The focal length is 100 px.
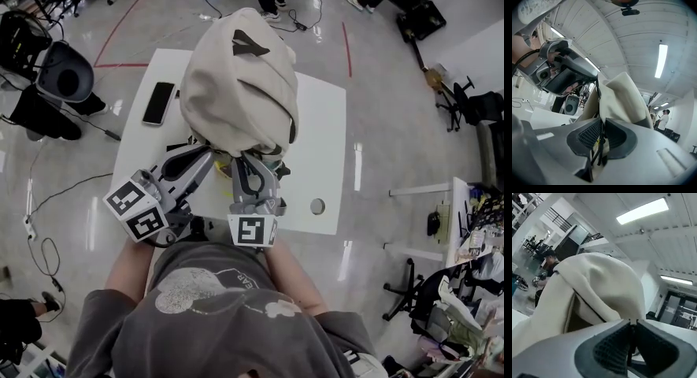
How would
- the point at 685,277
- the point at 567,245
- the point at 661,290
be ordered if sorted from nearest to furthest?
the point at 685,277, the point at 661,290, the point at 567,245

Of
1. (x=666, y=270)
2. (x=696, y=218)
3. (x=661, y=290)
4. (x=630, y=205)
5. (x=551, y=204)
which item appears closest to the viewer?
(x=696, y=218)

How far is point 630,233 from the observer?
2643 mm

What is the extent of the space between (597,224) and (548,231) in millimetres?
4998

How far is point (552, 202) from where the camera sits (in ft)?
7.082

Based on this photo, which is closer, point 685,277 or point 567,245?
point 685,277

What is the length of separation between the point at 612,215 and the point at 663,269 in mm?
2739

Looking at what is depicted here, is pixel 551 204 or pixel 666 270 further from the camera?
pixel 666 270

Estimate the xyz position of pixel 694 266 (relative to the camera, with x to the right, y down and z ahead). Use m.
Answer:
(2.528, -0.510, 1.988)

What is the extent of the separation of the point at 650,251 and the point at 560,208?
6.413 m

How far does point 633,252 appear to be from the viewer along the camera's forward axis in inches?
139.69

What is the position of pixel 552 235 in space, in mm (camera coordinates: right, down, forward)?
(-3734, -3226, 6144)

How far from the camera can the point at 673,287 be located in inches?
158.39

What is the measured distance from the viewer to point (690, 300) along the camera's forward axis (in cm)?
350.6

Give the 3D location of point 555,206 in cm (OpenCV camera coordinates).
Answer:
(-349.7, -483.6, 512.9)

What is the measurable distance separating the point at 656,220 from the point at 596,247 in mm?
3622

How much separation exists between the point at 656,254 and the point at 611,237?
1.710m

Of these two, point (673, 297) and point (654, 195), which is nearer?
point (654, 195)

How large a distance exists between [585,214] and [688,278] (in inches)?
157.28

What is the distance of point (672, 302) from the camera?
4.210 meters

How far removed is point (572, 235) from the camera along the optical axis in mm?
6364

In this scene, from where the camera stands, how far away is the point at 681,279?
2.369 meters

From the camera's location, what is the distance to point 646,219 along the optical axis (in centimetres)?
173.7
